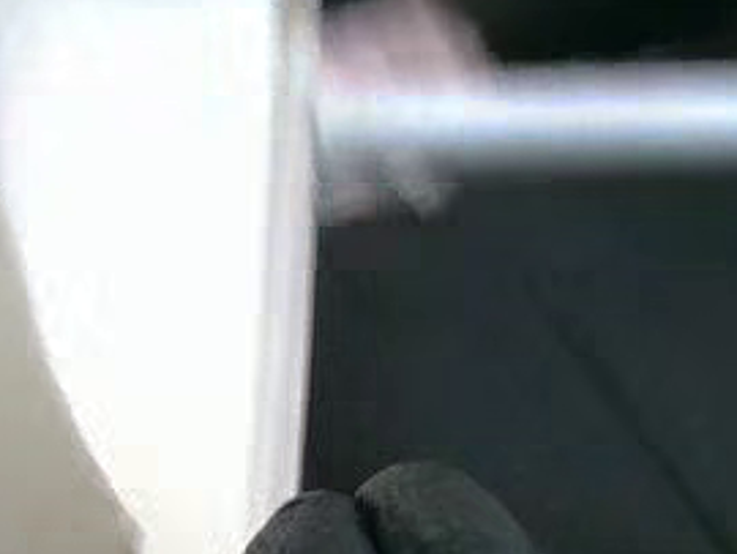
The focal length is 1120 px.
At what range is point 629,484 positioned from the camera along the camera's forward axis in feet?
1.513

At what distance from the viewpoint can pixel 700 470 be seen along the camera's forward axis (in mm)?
464

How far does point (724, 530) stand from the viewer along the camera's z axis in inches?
16.80

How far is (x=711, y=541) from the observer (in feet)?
1.381

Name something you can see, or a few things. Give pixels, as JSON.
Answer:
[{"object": "leg", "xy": [724, 115]}]
